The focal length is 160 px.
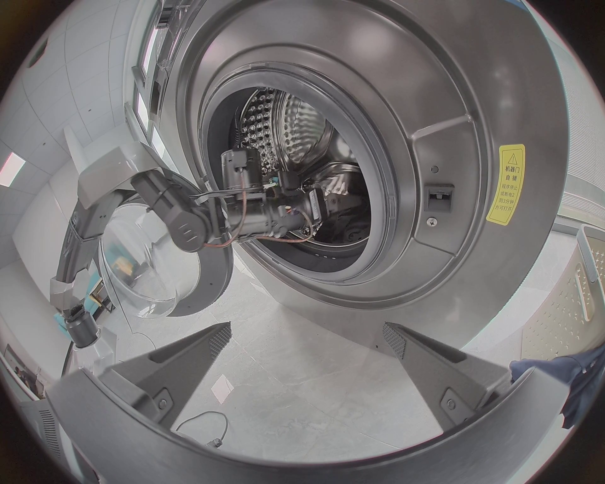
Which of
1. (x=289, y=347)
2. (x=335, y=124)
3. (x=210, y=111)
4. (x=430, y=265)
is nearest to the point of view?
(x=335, y=124)

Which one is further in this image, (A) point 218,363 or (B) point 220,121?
(A) point 218,363

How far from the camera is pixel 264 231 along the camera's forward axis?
8.85 inches

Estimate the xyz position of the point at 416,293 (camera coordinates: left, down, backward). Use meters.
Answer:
(-0.133, 0.061, -0.163)

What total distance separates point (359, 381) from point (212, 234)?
0.491 m

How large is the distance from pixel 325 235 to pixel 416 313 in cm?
26.7

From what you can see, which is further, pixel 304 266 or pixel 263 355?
pixel 263 355

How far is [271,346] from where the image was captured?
0.514 metres

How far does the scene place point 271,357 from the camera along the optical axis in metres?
0.482

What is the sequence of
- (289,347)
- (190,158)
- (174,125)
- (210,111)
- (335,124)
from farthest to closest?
(289,347), (190,158), (174,125), (210,111), (335,124)

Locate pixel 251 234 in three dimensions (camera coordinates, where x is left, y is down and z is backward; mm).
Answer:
(71, -10, -221)

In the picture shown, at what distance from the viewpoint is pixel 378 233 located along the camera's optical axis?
0.482 feet

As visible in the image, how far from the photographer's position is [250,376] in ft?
1.453

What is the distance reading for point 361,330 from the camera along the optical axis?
329mm

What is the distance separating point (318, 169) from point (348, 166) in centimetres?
10.3

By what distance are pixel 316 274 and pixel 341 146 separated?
1.053ft

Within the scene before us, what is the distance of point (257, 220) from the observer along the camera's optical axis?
213 millimetres

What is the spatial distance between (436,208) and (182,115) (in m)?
0.360

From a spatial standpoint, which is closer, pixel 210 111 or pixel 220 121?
pixel 210 111

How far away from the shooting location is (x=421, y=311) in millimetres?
173

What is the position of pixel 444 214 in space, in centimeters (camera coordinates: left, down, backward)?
(-10.5, -2.0, -9.7)

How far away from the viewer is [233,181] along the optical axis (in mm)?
202

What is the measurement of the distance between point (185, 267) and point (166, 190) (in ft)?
0.750
